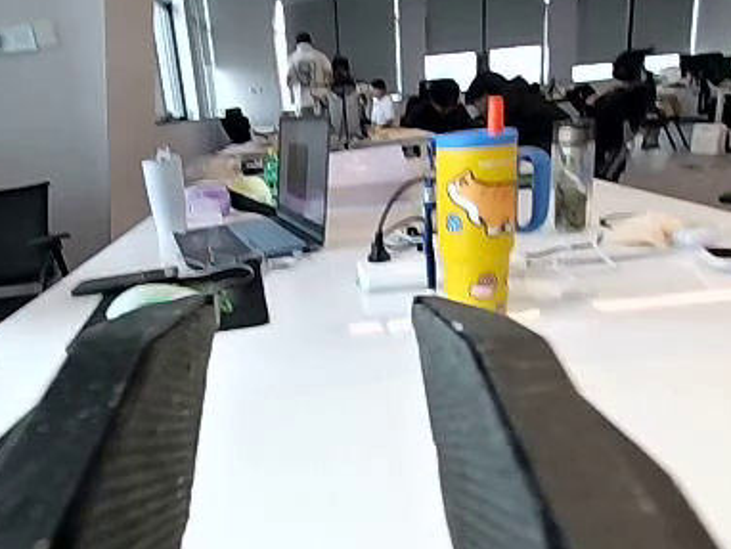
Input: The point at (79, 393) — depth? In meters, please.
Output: 0.061 m or so.
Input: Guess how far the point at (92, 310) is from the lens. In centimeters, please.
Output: 80.6 cm or so.
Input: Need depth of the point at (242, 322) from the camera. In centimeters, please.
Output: 69.6 cm or so.
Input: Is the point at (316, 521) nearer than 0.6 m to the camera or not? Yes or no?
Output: Yes
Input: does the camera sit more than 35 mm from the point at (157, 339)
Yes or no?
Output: Yes
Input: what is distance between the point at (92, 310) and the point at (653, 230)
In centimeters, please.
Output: roughly 84.5 cm
